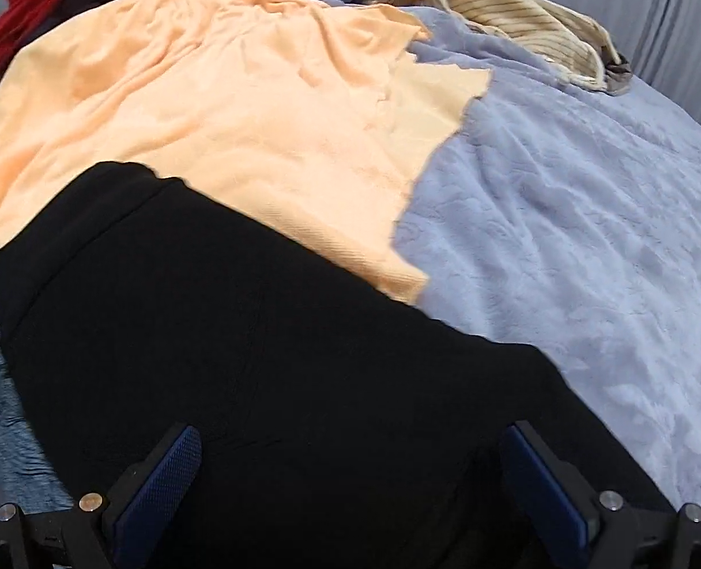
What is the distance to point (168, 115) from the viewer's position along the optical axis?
0.318 metres

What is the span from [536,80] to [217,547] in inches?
26.87

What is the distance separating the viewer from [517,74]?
473mm

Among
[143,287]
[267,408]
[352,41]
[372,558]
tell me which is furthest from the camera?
[352,41]

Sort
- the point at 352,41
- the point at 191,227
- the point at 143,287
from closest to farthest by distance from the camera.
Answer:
the point at 143,287
the point at 191,227
the point at 352,41

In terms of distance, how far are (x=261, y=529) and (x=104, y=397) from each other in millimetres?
91

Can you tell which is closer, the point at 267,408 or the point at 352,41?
the point at 267,408

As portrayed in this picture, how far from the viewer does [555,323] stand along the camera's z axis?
7.62 inches

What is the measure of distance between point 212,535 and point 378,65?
486 millimetres

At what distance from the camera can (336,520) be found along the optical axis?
10.3cm

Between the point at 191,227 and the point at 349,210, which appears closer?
the point at 191,227

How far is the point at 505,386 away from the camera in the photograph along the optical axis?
14.2cm

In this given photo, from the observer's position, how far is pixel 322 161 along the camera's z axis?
0.889 feet

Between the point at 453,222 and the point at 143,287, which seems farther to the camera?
the point at 453,222

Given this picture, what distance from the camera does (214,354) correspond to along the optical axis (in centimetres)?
14.3

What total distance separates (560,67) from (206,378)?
822 mm

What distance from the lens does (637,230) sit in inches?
10.37

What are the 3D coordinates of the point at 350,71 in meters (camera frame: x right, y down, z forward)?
(0.001, -0.261, 0.377)

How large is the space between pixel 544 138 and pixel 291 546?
42.5 cm

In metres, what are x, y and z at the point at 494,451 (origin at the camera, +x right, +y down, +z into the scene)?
(0.057, 0.065, 0.121)

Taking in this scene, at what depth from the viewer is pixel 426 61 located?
454 mm

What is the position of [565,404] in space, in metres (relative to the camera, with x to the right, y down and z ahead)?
(0.102, 0.053, 0.138)

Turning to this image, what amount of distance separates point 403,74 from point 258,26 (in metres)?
0.241
